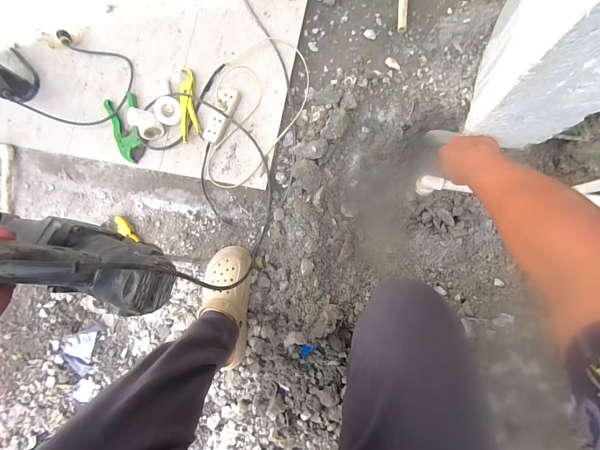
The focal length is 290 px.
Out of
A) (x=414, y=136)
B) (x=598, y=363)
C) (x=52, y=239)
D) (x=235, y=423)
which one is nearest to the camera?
(x=598, y=363)

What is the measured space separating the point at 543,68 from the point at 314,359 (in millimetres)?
668

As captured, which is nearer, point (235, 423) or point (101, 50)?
point (235, 423)

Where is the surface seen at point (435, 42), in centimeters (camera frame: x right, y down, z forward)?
(33.9, -45.8, 71.9)

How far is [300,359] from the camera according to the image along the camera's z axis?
2.207 feet

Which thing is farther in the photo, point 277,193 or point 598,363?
point 277,193

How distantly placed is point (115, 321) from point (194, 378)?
0.482 m

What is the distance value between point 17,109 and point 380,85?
3.376ft

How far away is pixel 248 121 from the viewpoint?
2.416ft

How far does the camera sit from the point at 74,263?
0.275 meters

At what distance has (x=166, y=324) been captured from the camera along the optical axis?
0.758 meters

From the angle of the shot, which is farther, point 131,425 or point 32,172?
point 32,172

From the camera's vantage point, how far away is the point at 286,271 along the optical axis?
687mm

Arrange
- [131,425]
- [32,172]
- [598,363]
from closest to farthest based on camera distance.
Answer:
1. [598,363]
2. [131,425]
3. [32,172]

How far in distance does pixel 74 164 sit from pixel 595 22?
1.093 m

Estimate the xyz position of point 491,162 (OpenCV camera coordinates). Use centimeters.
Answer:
(24.7, -8.1, 36.9)

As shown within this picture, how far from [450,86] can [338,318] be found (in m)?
0.637

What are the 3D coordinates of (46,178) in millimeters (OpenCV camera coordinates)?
(-750, -138, 851)

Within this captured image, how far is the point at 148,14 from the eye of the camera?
2.625 feet

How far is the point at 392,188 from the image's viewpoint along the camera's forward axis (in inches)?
27.97

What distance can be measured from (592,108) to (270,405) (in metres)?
0.839

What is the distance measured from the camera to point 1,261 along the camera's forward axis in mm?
260

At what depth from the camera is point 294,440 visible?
66.0 cm
